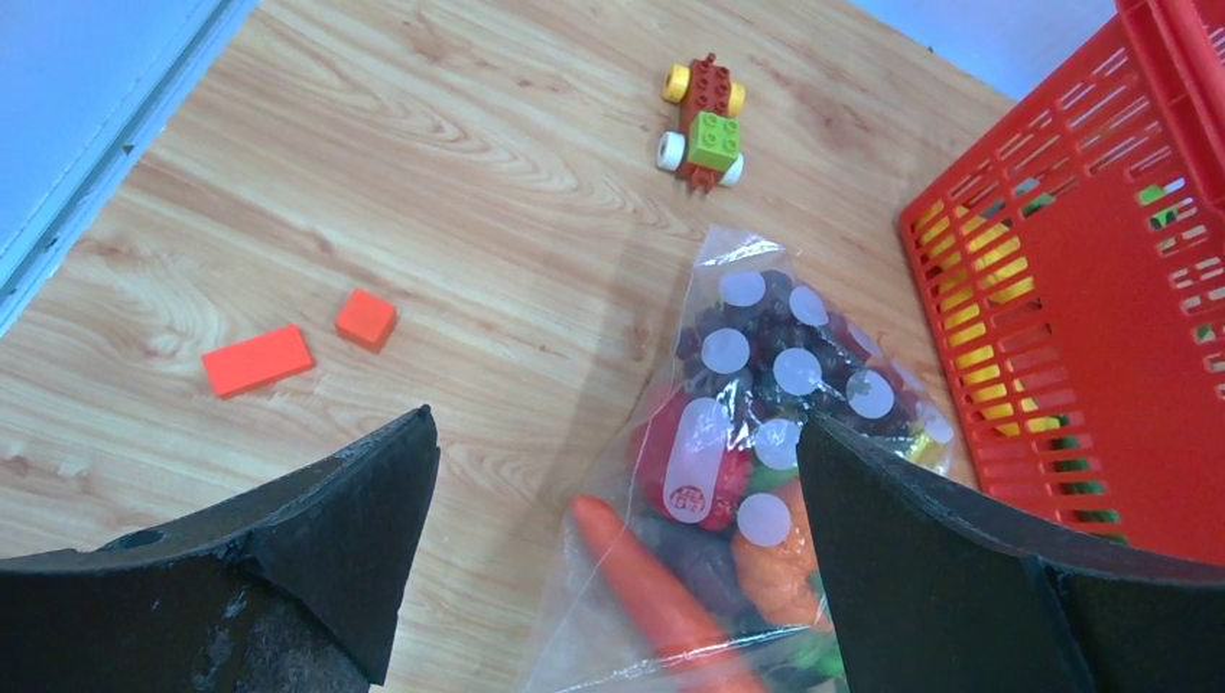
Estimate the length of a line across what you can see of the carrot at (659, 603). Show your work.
Real size ≈ 3.3 cm
Edges: (634, 622), (684, 585)
Size in the image = √((684 - 634)² + (622 - 585)²) = 62 px
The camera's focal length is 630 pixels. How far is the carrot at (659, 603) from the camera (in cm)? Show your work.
Distance = focal length × real size / size in the image = 630 × 3.3 / 62 = 33.5 cm
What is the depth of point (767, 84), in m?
0.54
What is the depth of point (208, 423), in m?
0.34
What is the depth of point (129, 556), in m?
0.07
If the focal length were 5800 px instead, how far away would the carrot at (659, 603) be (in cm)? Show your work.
Distance = focal length × real size / size in the image = 5800 × 3.3 / 62 = 308.7 cm
